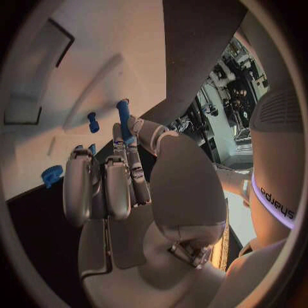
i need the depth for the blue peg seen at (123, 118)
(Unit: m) It's 0.116 m away.
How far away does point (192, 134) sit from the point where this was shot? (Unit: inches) About 55.0 in from the camera.
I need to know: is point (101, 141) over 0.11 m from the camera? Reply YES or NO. YES
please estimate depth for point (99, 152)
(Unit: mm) Depth: 277 mm.
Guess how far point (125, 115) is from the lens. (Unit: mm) Somewhere near 115 mm.
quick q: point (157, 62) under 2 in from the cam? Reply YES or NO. NO
